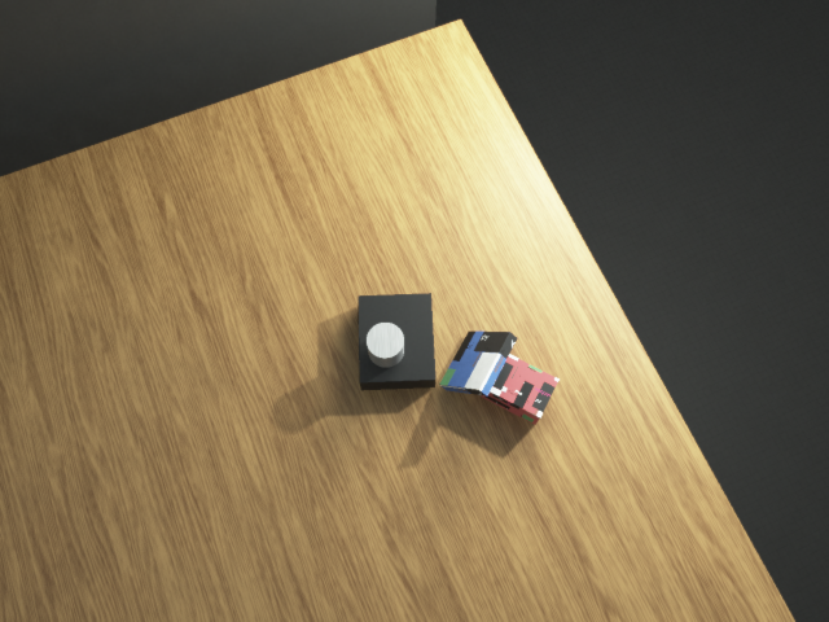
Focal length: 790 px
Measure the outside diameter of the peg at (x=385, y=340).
4 centimetres.
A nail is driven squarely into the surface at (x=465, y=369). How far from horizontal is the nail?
38°.
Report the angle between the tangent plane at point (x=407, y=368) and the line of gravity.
90°.
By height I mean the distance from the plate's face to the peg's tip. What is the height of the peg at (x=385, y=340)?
4 centimetres.
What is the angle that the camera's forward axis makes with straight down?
21°.
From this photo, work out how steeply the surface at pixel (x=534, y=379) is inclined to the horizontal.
0°.
